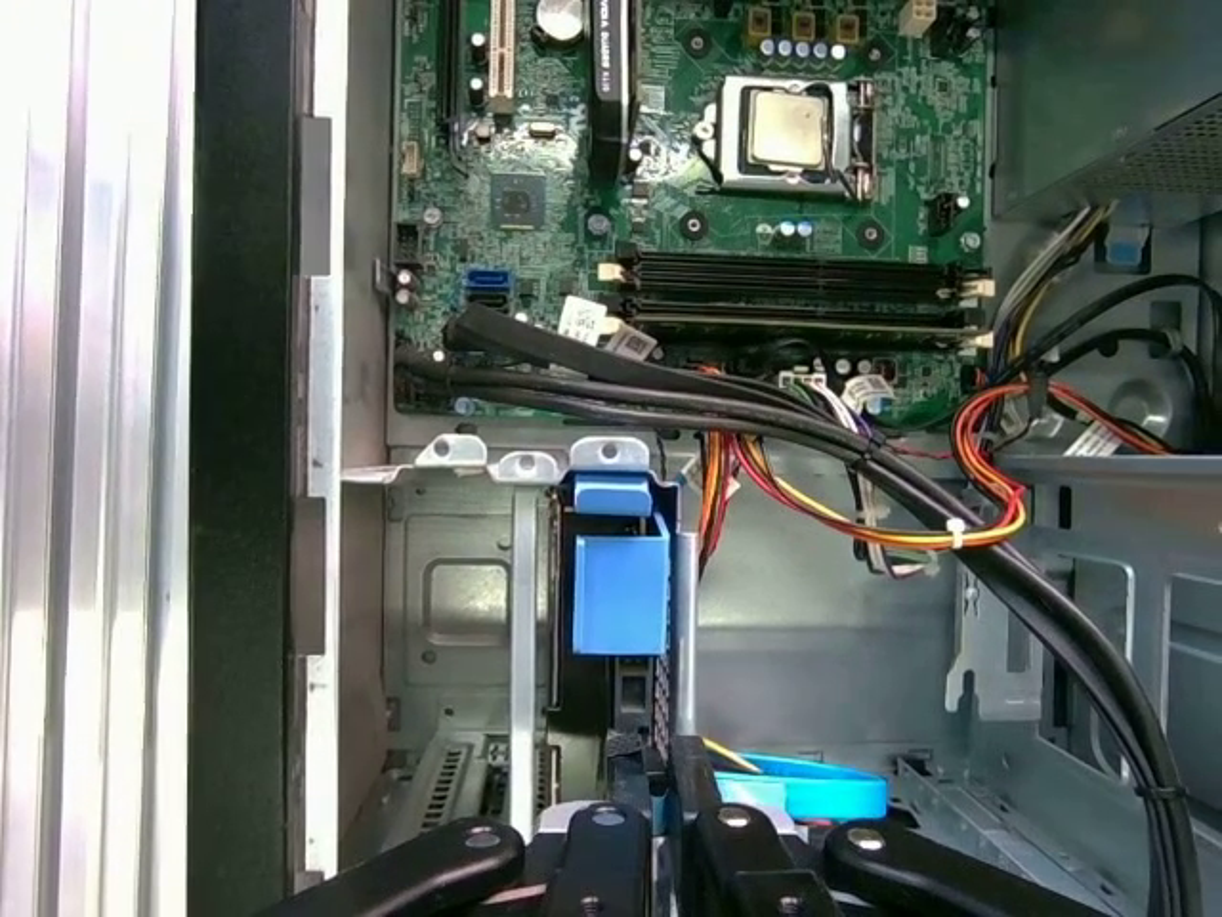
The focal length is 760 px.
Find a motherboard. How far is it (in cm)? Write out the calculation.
Location: (739, 186)
Opposite edges: (394, 212), (986, 212)
Apparent size = 986 - 394 = 592 px
Real size ≈ 24.8 cm
Depth = focal length × real size / apparent size = 760 × 24.8 / 592 = 31.8 cm
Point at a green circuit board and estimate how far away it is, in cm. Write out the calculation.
Location: (455, 220)
Opposite edges: (396, 173), (982, 173)
Apparent size = 982 - 396 = 586 px
Real size ≈ 24.6 cm
Depth = focal length × real size / apparent size = 760 × 24.6 / 586 = 31.9 cm
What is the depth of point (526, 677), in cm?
17.2
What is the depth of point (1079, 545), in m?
0.261
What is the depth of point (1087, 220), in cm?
30.8
